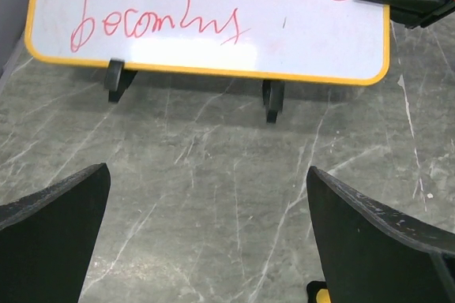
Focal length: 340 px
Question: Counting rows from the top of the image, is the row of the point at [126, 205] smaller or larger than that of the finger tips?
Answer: larger

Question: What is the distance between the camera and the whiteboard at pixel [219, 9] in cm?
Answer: 32.5 cm

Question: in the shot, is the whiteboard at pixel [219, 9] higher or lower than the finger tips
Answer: higher

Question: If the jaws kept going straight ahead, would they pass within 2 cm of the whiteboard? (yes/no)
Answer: no

